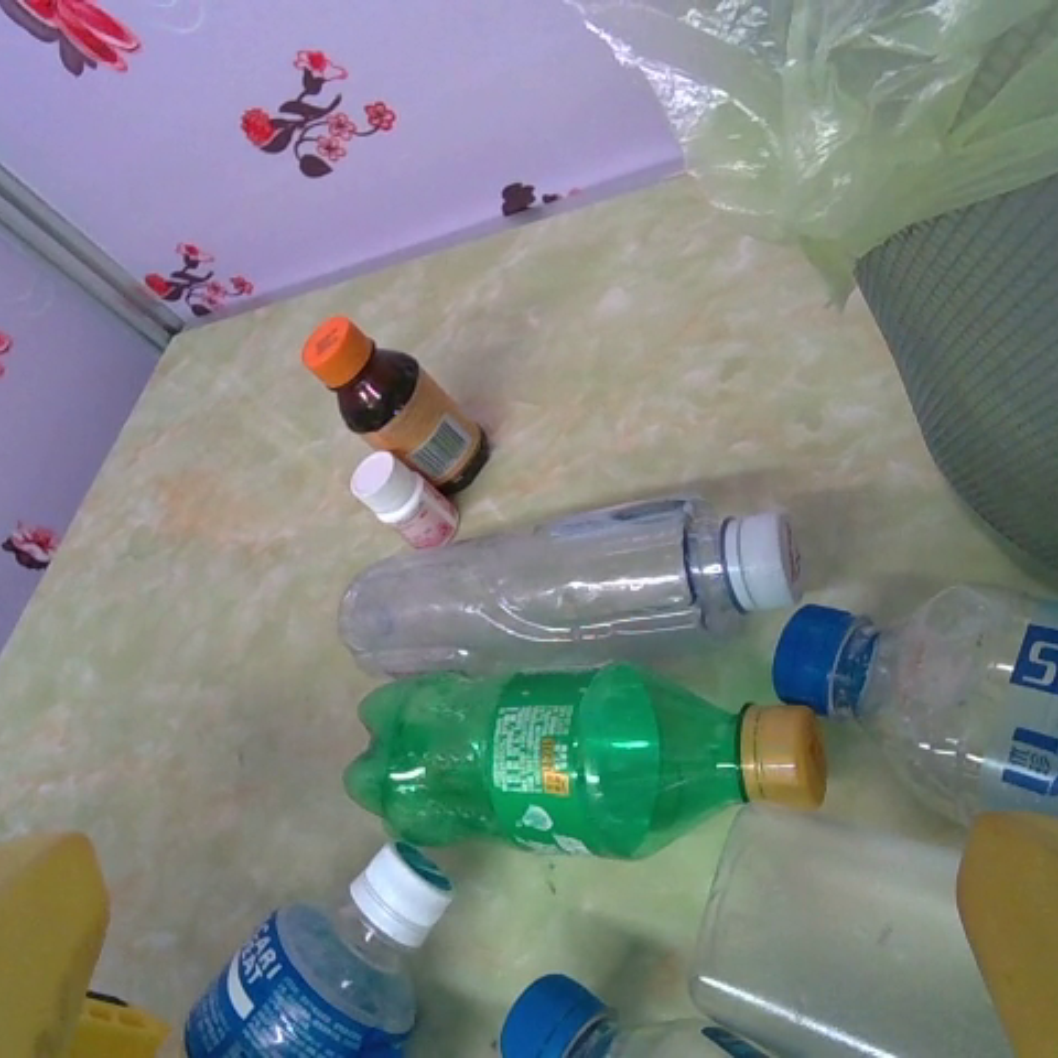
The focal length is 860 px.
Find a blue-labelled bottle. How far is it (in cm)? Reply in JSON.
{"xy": [1003, 699], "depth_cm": 20.3}
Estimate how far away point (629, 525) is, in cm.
29.9
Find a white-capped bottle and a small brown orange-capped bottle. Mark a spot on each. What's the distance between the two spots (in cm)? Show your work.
White-capped bottle: pixel (631, 583), depth ≈ 28.5 cm
Small brown orange-capped bottle: pixel (391, 402), depth ≈ 38.7 cm
Gap across the image ≈ 12.0 cm
Depth gap = 38.7 − 28.5 = 10.2 cm
Distance = √(gap across the image² + depth gap²) = √(12.0² + 10.2²) = 15.7 cm
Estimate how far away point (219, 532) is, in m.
0.539
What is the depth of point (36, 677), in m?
0.573
